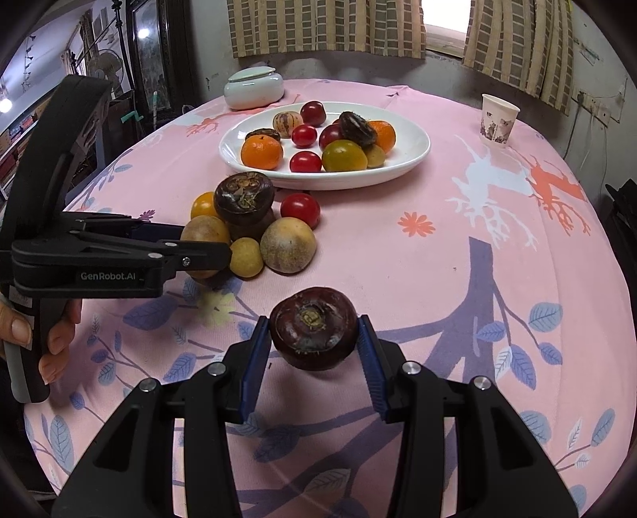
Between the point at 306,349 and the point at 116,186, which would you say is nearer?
the point at 306,349

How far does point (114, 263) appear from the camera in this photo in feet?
0.261

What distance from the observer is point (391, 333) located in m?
0.142

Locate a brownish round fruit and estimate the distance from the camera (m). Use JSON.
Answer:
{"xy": [289, 245], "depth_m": 0.161}

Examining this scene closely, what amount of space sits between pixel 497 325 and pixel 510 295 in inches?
1.28

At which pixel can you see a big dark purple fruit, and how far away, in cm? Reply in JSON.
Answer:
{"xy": [244, 197], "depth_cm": 15.6}

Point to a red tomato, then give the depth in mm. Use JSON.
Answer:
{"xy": [301, 209], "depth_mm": 187}

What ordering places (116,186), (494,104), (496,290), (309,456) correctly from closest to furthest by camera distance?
(309,456) → (496,290) → (494,104) → (116,186)

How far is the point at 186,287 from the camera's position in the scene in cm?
17.2

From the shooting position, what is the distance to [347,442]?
4.05 inches

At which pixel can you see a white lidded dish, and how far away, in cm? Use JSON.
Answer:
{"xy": [254, 87], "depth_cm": 40.7}

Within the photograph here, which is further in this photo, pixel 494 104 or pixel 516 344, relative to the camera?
pixel 494 104

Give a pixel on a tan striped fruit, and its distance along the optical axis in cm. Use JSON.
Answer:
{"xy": [205, 233], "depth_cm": 15.3}

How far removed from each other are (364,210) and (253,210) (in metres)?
0.101

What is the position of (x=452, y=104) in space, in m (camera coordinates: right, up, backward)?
(0.320, 0.364, -0.421)

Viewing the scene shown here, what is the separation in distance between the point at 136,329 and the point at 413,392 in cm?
19.0

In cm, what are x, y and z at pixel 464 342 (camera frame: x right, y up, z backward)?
(9.7, -5.3, -13.2)

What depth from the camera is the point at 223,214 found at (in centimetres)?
15.8

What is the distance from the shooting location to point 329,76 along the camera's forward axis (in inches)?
35.60

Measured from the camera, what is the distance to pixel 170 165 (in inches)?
12.08

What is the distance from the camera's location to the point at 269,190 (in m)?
0.166

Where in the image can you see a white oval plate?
[414, 154]

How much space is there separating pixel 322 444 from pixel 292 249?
121mm
